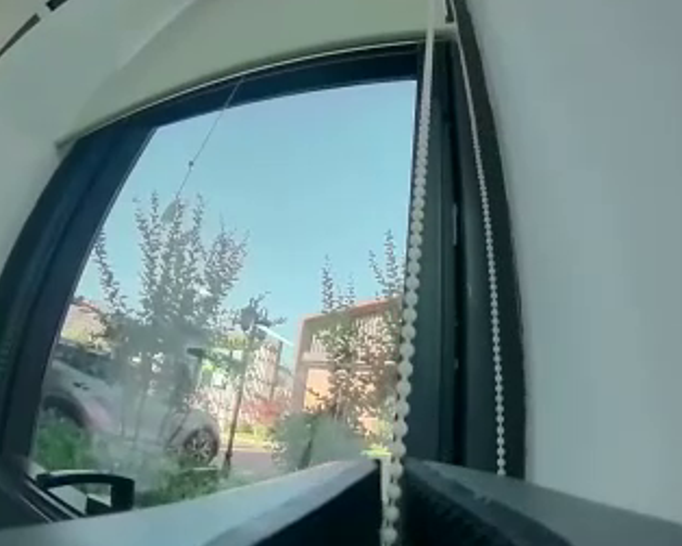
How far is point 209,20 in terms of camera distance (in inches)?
24.19

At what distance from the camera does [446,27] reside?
364 millimetres

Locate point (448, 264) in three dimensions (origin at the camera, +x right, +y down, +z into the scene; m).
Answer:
(0.089, -0.008, 0.264)

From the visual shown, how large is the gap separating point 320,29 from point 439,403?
1.724 ft

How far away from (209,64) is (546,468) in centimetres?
64.6

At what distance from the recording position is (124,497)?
0.969 ft

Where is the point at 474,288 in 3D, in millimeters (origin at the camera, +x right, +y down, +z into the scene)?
(90, 10, 210)

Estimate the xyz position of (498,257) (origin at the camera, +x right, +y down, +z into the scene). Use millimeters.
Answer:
(109, -12, 211)

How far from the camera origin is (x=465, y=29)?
34.8cm

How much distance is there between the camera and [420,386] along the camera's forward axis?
0.224m

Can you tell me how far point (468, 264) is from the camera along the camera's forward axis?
22.1 cm

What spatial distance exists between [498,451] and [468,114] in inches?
11.49

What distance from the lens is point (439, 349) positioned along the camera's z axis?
23.2 centimetres

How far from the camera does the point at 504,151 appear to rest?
0.243 metres

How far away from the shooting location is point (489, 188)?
0.239m

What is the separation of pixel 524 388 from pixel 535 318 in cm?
4.3
